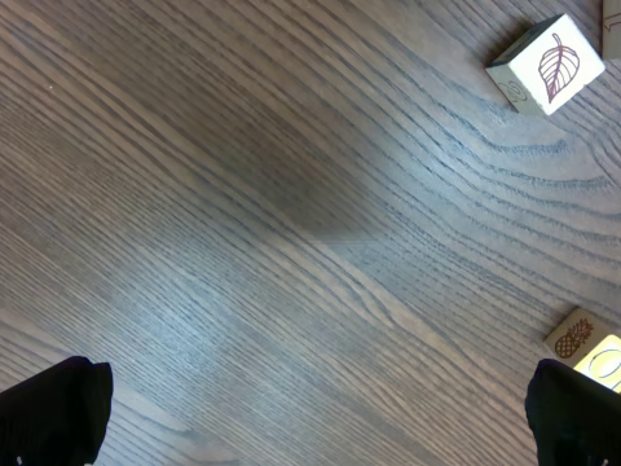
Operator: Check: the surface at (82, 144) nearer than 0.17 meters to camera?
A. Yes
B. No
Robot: B
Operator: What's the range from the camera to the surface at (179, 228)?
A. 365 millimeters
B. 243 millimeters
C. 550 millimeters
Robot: B
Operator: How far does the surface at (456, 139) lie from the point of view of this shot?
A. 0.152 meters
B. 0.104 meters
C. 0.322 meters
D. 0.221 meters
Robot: D
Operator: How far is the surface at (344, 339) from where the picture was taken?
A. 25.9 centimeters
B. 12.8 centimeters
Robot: A
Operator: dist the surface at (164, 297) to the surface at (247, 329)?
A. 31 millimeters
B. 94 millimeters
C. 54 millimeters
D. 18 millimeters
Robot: C
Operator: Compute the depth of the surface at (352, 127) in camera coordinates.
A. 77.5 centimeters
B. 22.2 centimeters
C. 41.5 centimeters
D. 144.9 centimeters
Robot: B
